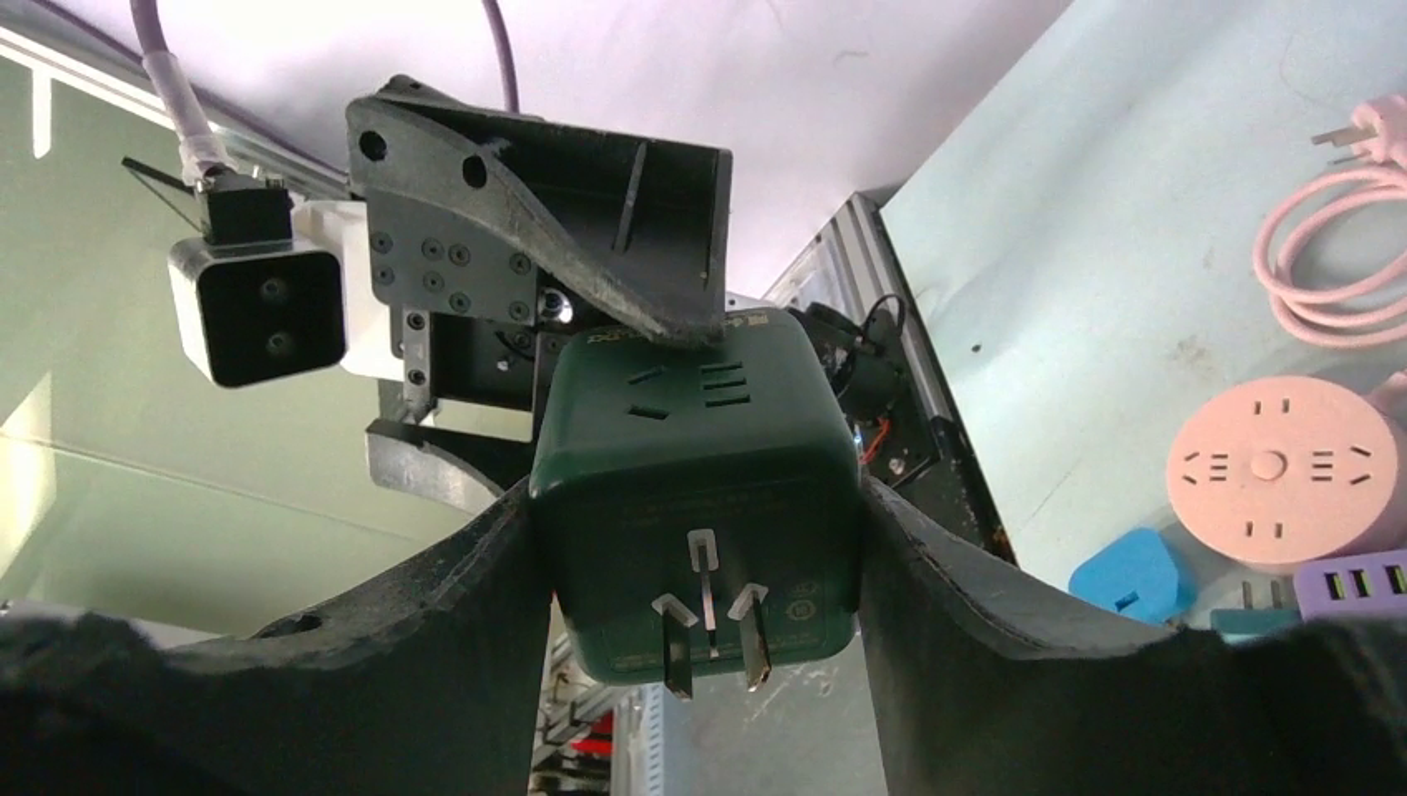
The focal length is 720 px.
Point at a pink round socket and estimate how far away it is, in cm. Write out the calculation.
Location: (1286, 493)
Edges: (1286, 377), (1286, 572)
Apparent size = 572 - 377 = 195 px
Actual size ≈ 10.2 cm
Distance = focal length * actual size / apparent size = 720 * 10.2 / 195 = 37.7 cm
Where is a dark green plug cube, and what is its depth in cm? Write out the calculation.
Location: (696, 468)
Edges: (531, 518), (858, 475)
Apparent size = sqrt((858 - 531)^2 + (518 - 475)^2) = 330 px
Actual size ≈ 5.4 cm
Distance = focal length * actual size / apparent size = 720 * 5.4 / 330 = 11.8 cm
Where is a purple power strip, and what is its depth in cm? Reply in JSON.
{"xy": [1356, 584], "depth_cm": 31.7}
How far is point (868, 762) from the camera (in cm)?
54.3
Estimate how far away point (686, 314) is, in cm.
14.2
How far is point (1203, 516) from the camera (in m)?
0.38
